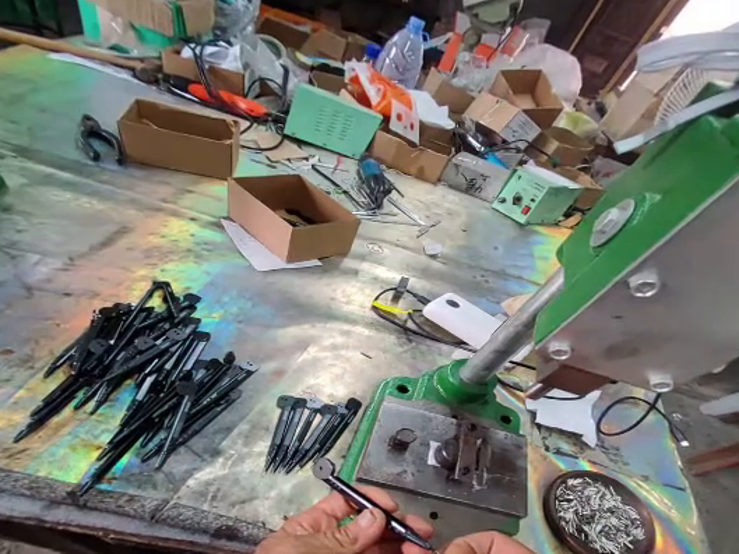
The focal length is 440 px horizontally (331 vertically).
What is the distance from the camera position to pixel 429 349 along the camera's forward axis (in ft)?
1.74

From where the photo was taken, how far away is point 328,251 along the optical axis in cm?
65.1

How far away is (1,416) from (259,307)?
0.27 meters

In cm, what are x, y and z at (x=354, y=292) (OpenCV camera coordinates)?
(-1.9, 3.0, 60.6)

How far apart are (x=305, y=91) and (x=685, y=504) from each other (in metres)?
1.00

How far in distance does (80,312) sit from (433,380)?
0.37 metres

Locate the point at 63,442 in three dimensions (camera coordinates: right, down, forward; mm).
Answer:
(-244, 172, 330)

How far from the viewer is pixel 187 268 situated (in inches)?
22.09

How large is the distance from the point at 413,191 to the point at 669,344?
796 mm

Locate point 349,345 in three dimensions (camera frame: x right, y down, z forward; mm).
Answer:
(-23, 106, 512)

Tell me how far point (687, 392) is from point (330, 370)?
5.452 ft

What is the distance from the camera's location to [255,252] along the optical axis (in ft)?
2.00

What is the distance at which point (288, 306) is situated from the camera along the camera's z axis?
1.811 ft

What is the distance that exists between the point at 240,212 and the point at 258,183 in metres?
0.10

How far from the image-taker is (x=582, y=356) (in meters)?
0.20

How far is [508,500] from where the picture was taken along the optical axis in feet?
1.03

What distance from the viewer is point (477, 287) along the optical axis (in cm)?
71.0

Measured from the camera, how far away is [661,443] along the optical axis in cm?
49.5
